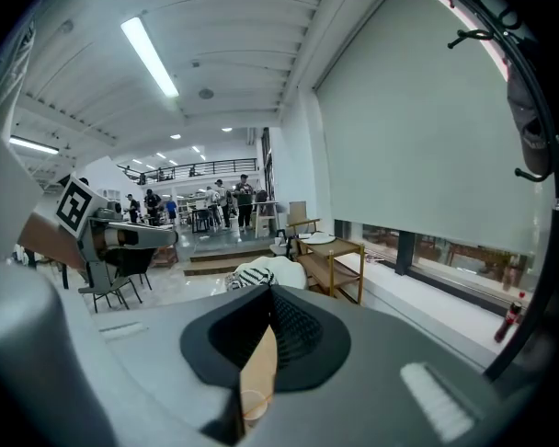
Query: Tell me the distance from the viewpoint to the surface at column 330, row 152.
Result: approx. 4.9 feet
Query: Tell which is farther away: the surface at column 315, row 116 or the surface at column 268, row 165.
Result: the surface at column 268, row 165
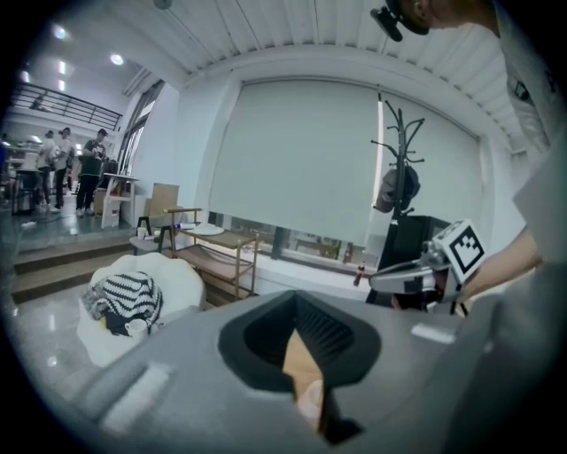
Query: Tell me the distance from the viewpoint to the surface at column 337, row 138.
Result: approx. 3.6 feet
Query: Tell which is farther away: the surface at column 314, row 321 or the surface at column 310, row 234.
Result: the surface at column 310, row 234
